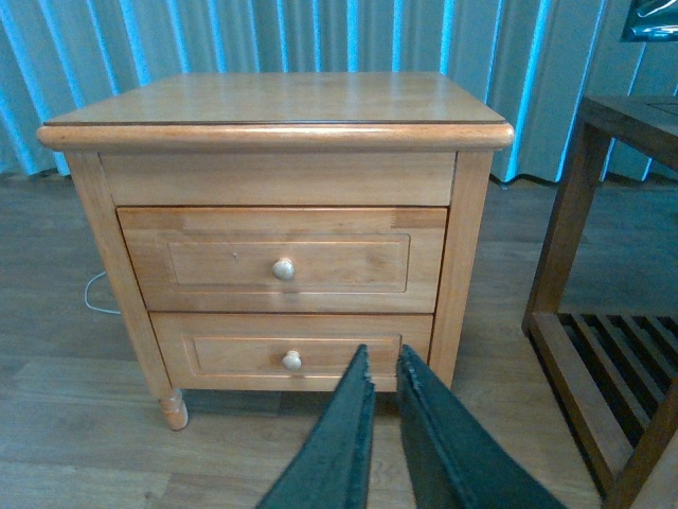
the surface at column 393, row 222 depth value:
47cm.
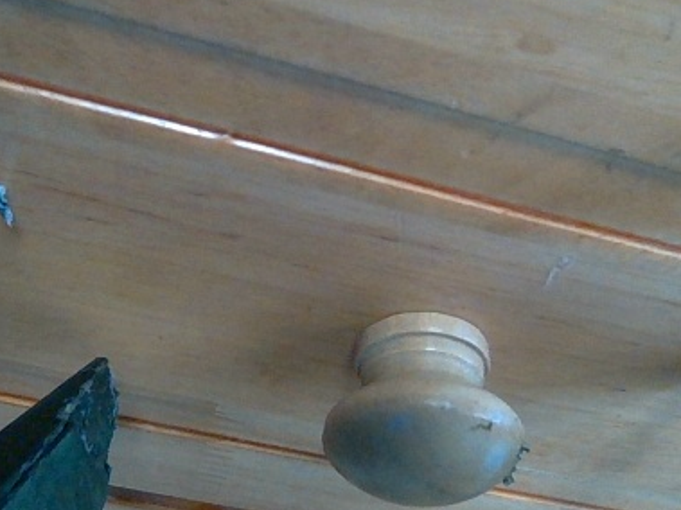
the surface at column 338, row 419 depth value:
9cm.
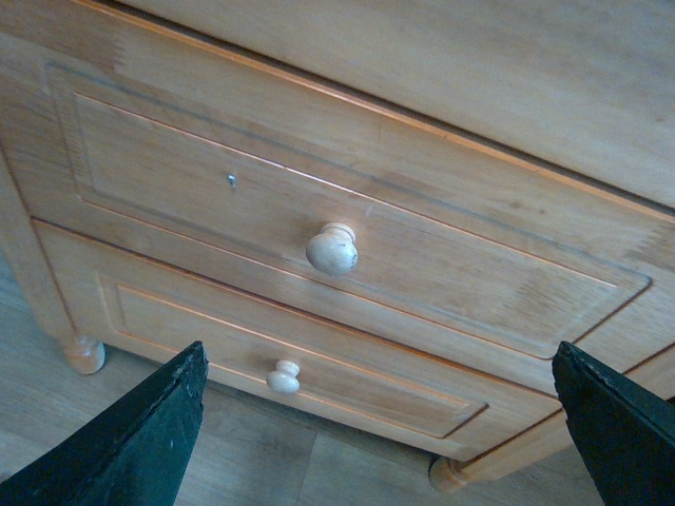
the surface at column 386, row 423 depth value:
36cm.
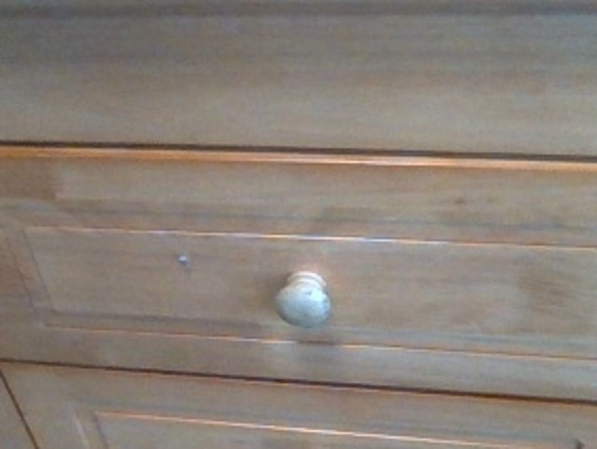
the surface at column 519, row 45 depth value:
31cm.
